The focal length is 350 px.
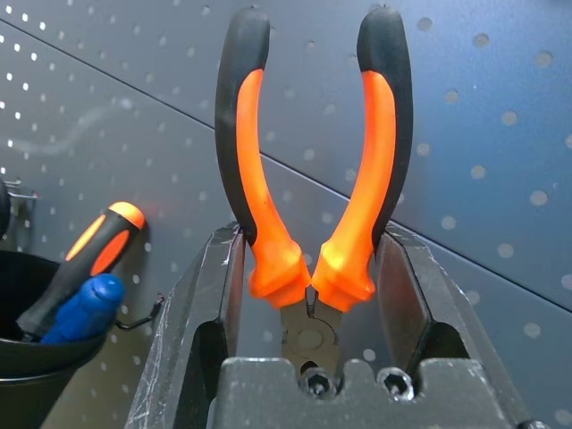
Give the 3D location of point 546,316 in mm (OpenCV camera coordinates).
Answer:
(107, 41, 140)

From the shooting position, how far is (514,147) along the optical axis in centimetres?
14.5

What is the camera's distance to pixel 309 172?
18.3 cm

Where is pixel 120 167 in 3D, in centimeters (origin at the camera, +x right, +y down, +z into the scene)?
(-10.8, -3.2, 24.0)

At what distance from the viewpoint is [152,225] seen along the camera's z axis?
0.23 meters

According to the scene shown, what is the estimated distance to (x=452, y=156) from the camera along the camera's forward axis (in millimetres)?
154

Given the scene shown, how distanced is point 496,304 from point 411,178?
0.211 ft

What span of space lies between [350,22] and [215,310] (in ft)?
0.51

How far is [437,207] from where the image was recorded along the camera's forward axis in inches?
6.17

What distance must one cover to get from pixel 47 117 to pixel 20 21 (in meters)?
0.08

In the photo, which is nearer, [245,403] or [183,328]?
[245,403]

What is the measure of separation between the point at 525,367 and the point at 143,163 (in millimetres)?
230

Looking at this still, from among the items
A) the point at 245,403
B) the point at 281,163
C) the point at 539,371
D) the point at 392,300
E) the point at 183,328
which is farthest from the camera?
the point at 281,163

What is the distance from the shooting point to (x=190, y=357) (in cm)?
7.7

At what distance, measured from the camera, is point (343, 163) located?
17.5 centimetres

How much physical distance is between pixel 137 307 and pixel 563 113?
0.825 ft

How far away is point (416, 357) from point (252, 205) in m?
0.07

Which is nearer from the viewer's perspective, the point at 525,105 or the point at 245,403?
the point at 245,403

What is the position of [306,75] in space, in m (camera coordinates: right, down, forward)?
(0.014, -0.073, 0.184)

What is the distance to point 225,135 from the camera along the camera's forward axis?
116mm

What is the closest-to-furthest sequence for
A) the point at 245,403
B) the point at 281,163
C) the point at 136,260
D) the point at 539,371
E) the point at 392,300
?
the point at 245,403 → the point at 392,300 → the point at 539,371 → the point at 281,163 → the point at 136,260

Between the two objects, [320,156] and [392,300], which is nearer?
[392,300]

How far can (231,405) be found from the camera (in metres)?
0.06
